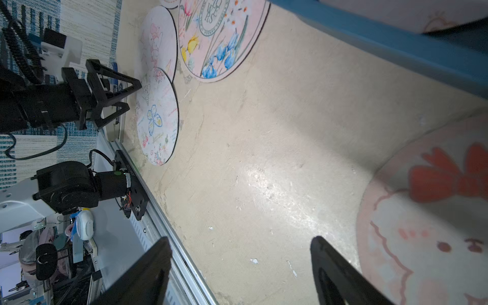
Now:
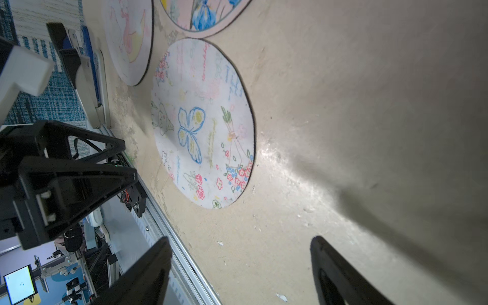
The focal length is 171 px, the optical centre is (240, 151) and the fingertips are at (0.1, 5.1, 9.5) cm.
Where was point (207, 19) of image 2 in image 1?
[211, 73]
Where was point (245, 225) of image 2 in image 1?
[230, 207]
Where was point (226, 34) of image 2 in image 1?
[222, 82]
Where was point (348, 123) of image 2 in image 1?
[288, 132]
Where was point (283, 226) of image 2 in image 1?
[255, 202]
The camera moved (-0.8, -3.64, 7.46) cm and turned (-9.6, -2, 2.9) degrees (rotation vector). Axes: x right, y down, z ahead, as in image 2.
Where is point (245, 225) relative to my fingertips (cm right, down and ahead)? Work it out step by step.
Same point in image 1: (230, 207)
Lens distortion: small
Without the rotation = (230, 207) rotated by (9.6, 2, -2.9) degrees = (238, 177)
Parallax in y = 177 − 225 = -48 px
Pixels from centre = 177 − 151 = 26 px
Depth = (focal length × move down − pixels from centre × move ahead) ÷ parallax = (171 × (-3.64) − 26 × 7.46) ÷ (-48) = (-622.44 − 193.96) ÷ (-48) = -816.4 ÷ (-48) = 17.0 cm
Right of the camera ≈ 0.5 cm
Down from the camera ≈ 6.8 cm
Offset = (right, down, depth) − fingertips = (0.5, 6.8, 17.0) − (0.1, 5.1, 9.5) = (0.4, 1.7, 7.5) cm
Between the fingers? no
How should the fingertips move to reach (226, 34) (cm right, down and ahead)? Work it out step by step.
Same point in image 1: (222, 82)
Lens distortion: small, but non-square pixels can throw off triangulation
Estimated depth ≈ 14.2 cm
Right of the camera ≈ -1.2 cm
Down from the camera ≈ -9.0 cm
Offset = (right, down, depth) − fingertips = (-1.2, -9.0, 14.2) − (0.1, 5.1, 9.5) = (-1.3, -14.1, 4.7) cm
Between the fingers? no
